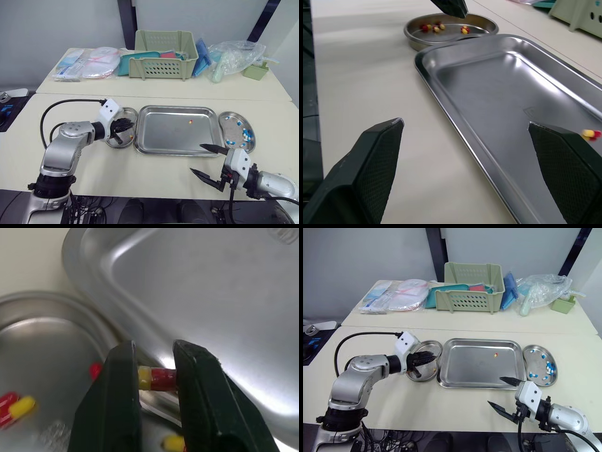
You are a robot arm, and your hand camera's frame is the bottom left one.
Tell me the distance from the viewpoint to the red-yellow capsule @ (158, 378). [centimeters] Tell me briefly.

Around 9.8 cm.

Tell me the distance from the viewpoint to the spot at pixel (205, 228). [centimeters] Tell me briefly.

Around 21.3 cm.

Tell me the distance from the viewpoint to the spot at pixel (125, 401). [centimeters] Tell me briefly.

Around 6.6 cm.

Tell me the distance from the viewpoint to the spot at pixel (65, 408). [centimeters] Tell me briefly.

Around 14.8 cm.

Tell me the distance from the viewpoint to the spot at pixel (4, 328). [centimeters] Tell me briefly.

Around 15.4 cm.

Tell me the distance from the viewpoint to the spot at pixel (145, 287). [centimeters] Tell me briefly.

Around 18.5 cm.

